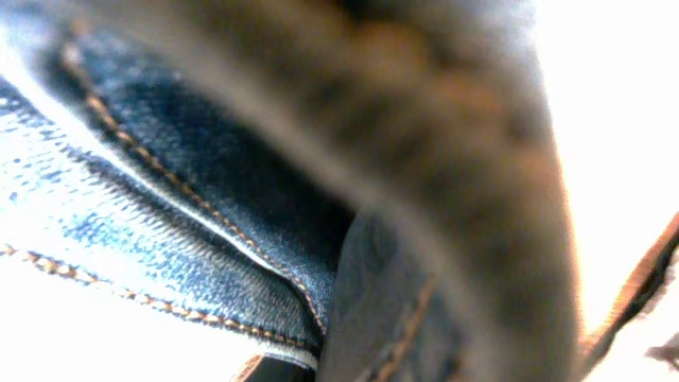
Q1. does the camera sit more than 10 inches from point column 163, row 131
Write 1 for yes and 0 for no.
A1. 0

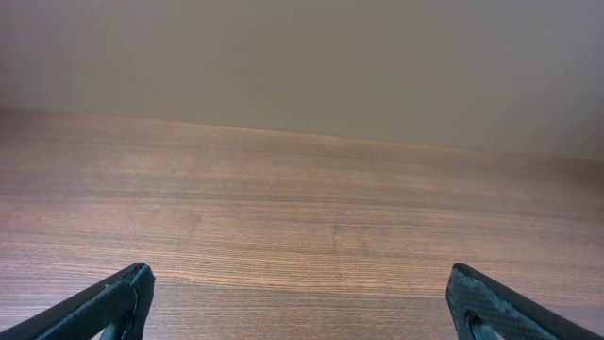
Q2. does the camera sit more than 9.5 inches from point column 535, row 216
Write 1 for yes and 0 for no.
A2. 1

